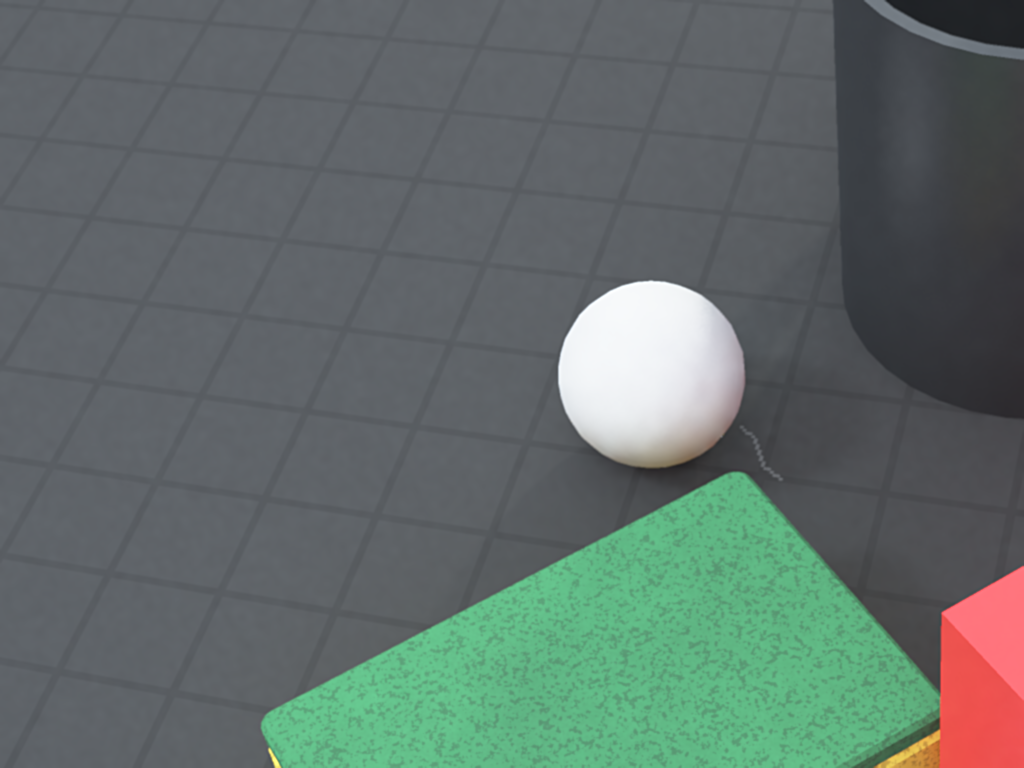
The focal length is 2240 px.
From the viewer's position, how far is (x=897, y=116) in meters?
0.441

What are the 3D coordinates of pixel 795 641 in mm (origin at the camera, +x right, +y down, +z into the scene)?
(52, 48, 413)

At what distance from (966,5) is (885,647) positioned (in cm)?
16.6

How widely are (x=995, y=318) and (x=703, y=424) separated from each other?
0.064 metres

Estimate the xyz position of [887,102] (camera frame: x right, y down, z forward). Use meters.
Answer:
(0.074, -0.056, 0.441)

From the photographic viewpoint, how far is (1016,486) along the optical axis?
0.471 meters

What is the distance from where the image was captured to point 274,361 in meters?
0.526

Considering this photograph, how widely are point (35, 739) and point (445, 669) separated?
0.317ft

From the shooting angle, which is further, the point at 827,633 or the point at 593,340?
the point at 593,340

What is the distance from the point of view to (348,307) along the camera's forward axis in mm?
535

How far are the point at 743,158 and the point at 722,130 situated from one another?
0.040ft

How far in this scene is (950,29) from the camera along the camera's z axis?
0.506 metres

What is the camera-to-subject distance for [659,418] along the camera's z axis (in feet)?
1.514

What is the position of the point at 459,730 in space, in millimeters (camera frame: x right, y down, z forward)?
(-10, 63, 409)

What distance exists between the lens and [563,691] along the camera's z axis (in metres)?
0.412

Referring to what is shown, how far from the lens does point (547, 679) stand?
0.414m

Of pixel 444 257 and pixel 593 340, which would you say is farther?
pixel 444 257

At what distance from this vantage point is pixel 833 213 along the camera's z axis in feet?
1.756

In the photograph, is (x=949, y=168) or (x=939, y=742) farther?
(x=949, y=168)

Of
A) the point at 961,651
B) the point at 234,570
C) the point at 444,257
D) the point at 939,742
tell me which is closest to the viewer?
the point at 961,651

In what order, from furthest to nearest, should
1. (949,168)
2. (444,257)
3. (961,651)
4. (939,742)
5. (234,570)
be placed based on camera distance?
(444,257) > (234,570) > (949,168) > (939,742) > (961,651)

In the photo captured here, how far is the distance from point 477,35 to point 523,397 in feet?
0.442

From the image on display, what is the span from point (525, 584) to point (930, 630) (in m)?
0.084
